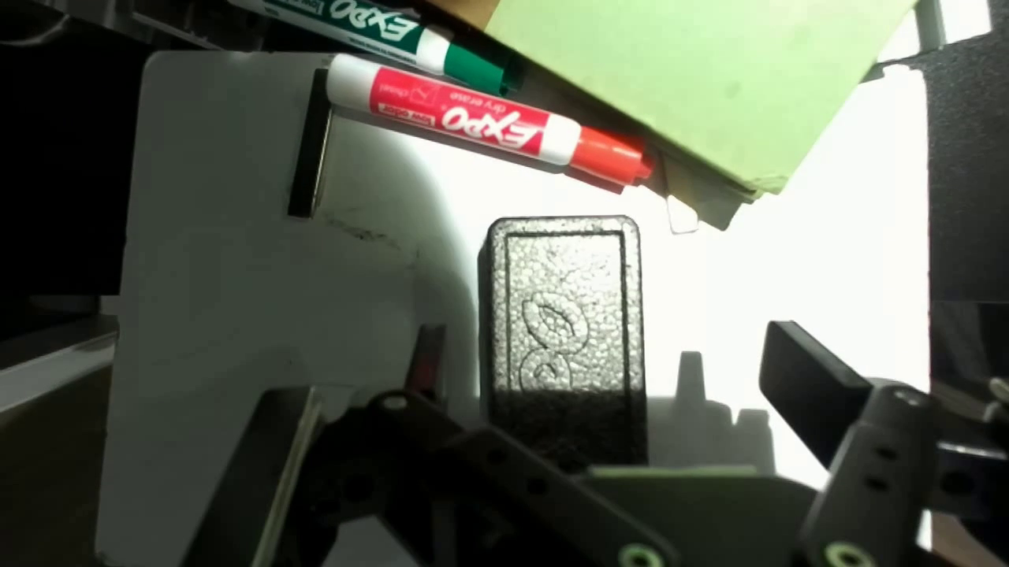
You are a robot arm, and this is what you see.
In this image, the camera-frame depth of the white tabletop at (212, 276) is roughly 23 centimeters.
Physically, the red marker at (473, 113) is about 12 centimeters in length.
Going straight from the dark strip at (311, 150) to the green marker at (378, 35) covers 5 centimeters.
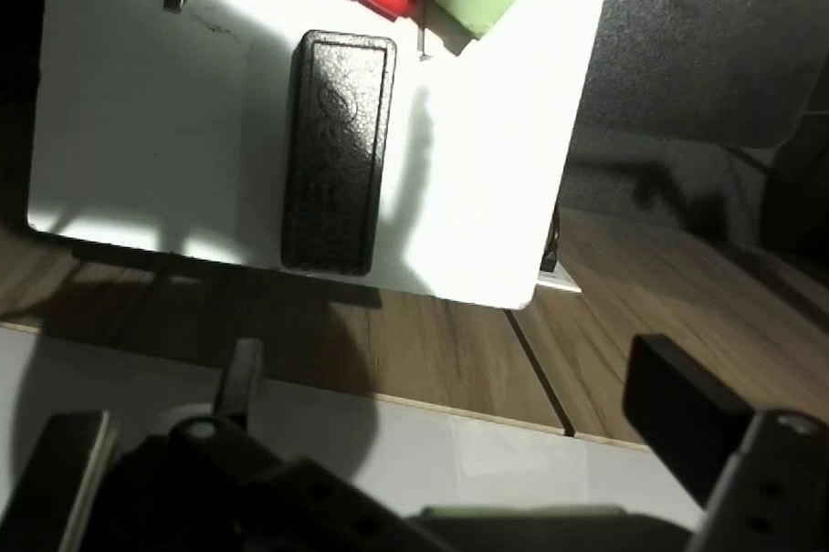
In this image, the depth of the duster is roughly 38 centimeters.
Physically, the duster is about 13 centimeters in length.
